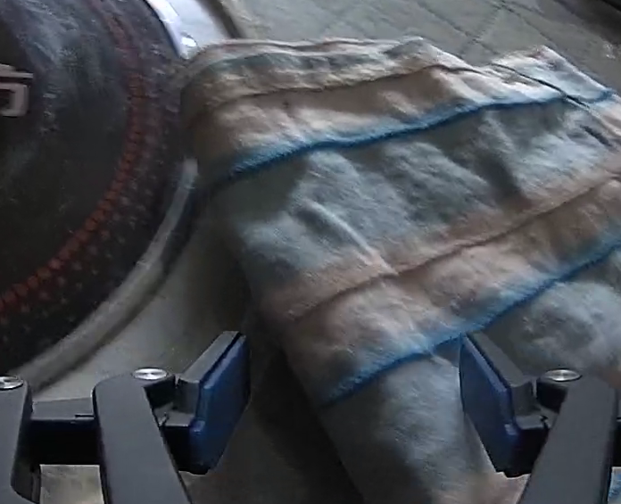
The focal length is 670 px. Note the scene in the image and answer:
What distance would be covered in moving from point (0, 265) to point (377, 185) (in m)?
0.109

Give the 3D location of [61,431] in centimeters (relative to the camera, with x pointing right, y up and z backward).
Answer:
(-3.9, -2.8, -9.4)

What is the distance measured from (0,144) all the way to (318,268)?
0.365ft

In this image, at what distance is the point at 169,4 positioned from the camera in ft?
0.837

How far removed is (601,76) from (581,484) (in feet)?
1.059

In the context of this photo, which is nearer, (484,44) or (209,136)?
(209,136)

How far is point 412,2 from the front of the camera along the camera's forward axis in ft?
1.020

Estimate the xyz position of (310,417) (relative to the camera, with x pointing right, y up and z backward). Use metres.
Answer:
(0.000, -0.045, -0.176)

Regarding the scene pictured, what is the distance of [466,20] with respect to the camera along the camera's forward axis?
320 millimetres

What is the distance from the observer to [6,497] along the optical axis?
6.7 cm

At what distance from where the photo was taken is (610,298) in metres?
0.192

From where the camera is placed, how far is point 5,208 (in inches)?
7.17

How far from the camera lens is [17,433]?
0.270 ft

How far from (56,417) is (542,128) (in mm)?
199

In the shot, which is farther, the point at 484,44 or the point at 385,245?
the point at 484,44

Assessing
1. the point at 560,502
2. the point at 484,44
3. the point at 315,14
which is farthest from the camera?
the point at 484,44

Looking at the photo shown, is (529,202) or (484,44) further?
(484,44)

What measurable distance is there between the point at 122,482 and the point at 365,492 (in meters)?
0.089

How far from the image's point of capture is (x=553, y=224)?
0.202m

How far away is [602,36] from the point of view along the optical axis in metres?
0.369

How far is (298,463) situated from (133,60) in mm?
155

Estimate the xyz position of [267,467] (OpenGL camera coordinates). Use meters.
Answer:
(-0.012, -0.056, -0.164)

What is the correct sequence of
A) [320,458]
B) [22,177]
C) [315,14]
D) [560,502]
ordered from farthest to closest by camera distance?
[315,14], [22,177], [320,458], [560,502]
